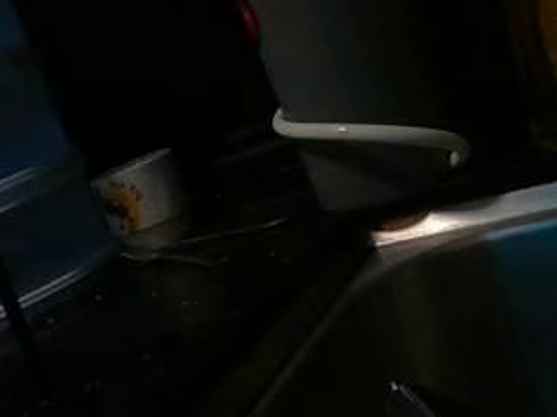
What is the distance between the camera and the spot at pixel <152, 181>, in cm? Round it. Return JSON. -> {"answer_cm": 69}
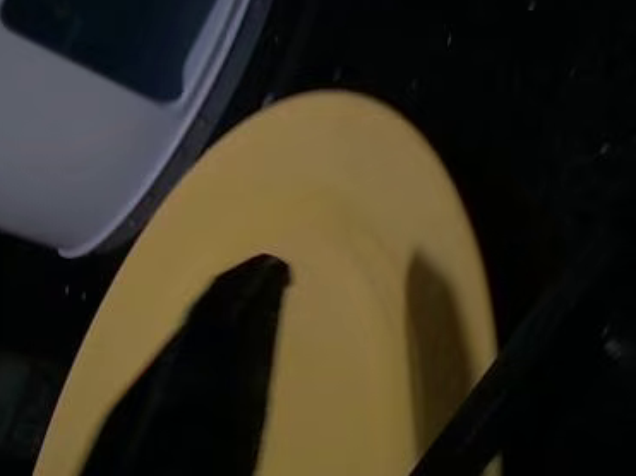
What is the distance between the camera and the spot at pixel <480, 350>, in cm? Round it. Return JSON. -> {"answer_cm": 12}
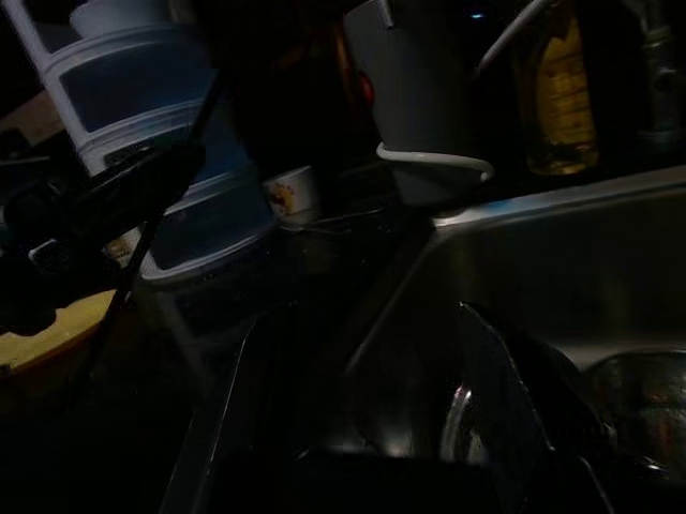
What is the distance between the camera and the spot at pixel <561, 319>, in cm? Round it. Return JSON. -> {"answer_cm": 48}
